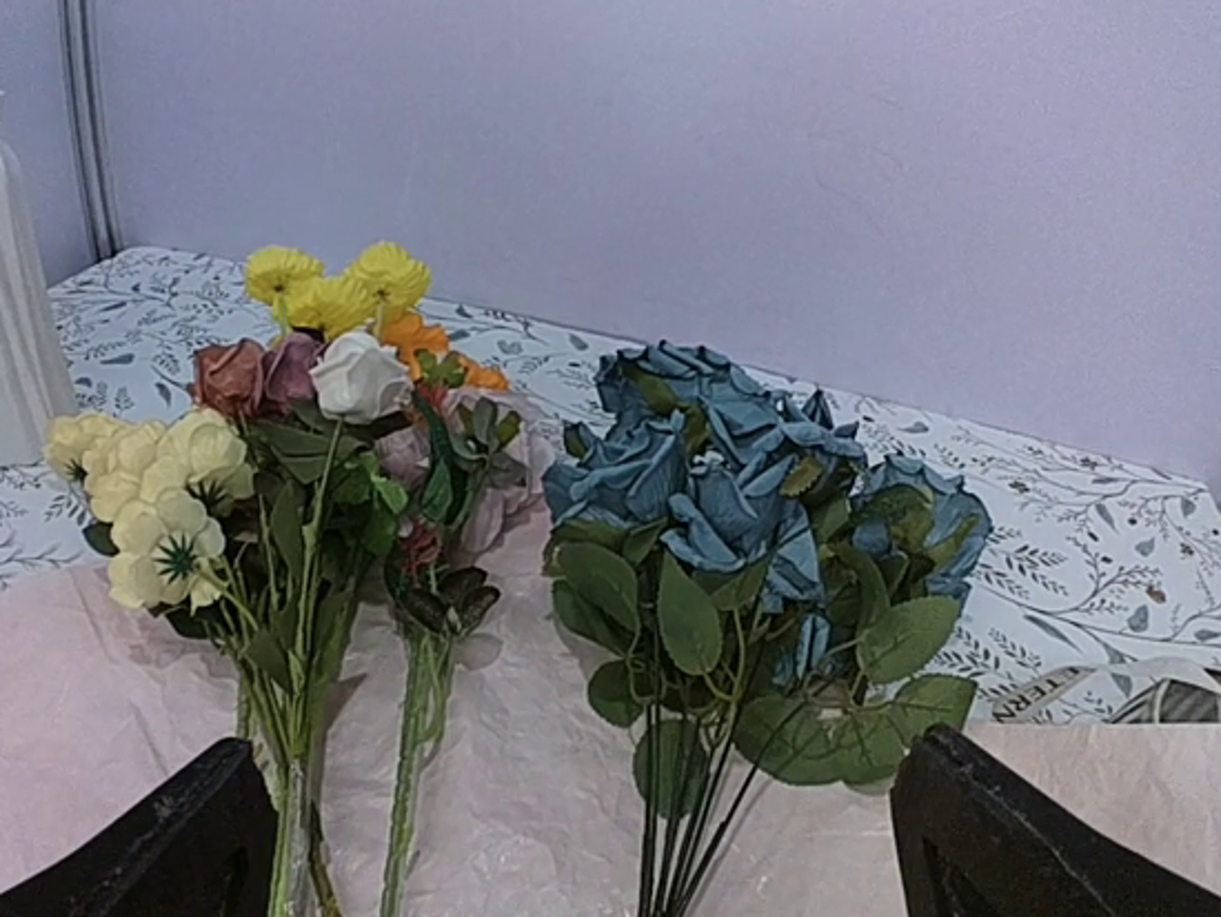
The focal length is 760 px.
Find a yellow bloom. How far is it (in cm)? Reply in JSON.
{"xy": [336, 303], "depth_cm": 44.4}
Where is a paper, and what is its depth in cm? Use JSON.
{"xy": [21, 724], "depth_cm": 25.7}
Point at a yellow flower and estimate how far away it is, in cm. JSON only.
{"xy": [276, 267], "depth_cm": 44.0}
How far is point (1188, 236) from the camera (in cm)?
40.4
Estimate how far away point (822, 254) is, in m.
0.521
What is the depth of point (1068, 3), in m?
0.370
